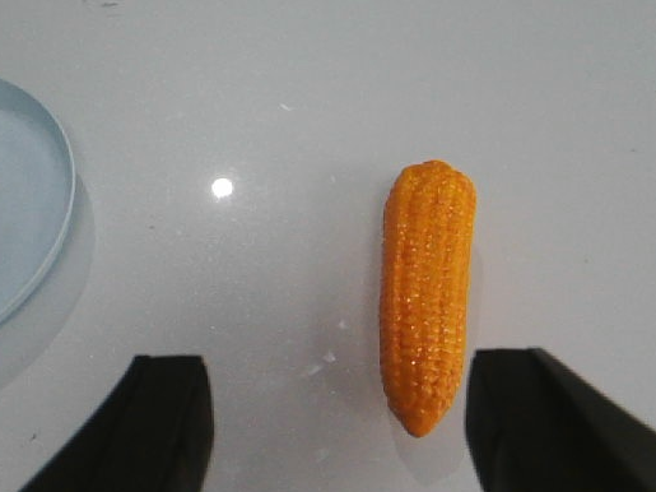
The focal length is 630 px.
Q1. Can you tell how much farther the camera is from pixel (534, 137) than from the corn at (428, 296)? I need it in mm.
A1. 90 mm

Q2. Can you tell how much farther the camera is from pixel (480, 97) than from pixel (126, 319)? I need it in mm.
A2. 69 mm

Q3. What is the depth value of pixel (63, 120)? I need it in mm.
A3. 377 mm

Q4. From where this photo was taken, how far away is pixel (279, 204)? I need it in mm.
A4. 355 mm

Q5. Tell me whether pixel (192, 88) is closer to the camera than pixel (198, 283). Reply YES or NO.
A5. NO

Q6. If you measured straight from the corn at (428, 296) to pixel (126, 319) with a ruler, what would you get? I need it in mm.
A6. 154 mm

